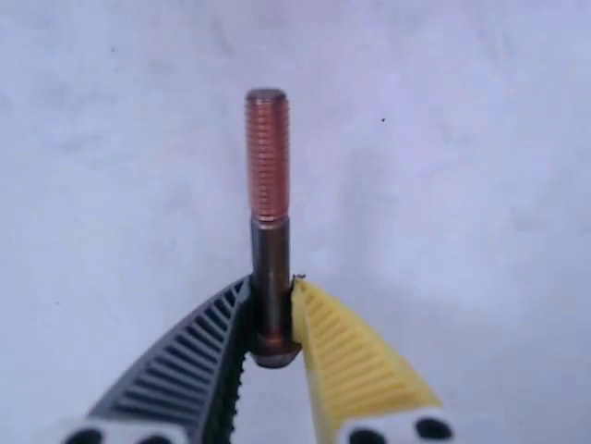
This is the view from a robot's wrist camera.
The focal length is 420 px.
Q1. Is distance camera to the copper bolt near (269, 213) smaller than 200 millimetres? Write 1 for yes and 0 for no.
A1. 1

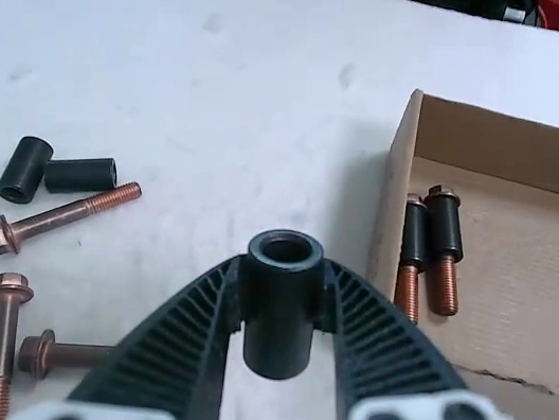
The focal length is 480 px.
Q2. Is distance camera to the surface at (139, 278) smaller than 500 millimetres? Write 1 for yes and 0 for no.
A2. 1

